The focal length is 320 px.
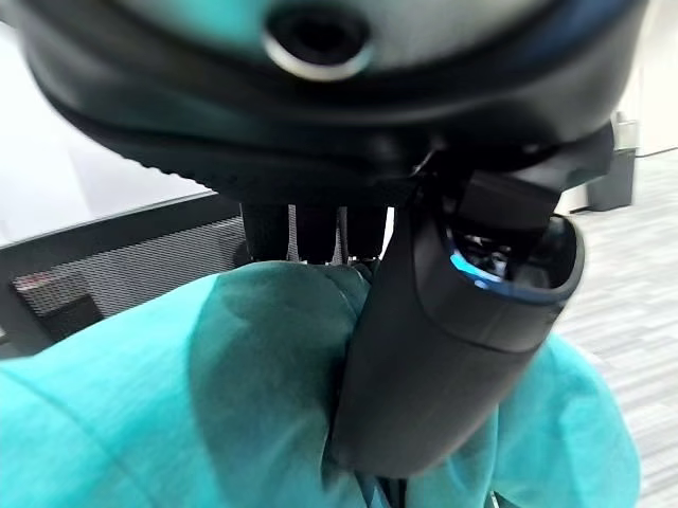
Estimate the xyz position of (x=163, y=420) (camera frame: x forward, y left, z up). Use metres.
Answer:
(0.069, 0.041, -0.033)

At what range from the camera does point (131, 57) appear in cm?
4.3

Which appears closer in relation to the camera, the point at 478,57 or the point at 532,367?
the point at 478,57

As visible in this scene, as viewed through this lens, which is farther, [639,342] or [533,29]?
[639,342]

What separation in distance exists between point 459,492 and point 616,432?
0.06m

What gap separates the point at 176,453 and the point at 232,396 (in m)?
0.01

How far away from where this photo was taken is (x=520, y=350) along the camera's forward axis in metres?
0.06

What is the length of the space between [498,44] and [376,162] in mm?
27

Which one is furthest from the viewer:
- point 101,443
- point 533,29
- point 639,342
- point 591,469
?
point 639,342

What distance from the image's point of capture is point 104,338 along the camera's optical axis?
79 mm

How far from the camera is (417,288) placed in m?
0.06

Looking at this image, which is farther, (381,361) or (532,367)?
(532,367)

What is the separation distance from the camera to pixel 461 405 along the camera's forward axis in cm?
7.0

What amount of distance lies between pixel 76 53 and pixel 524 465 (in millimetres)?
137

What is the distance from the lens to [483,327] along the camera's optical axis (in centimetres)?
5.8

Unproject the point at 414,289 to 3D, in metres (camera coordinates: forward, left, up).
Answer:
(0.061, -0.012, -0.004)

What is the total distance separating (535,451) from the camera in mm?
96

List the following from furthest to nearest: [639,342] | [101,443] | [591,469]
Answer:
[639,342], [591,469], [101,443]

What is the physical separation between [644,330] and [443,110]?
1.52m

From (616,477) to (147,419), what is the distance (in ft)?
0.44

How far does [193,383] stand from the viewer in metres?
0.07

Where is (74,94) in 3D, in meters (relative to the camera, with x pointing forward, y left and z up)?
(0.050, 0.044, 0.027)

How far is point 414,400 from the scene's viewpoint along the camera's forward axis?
0.232ft
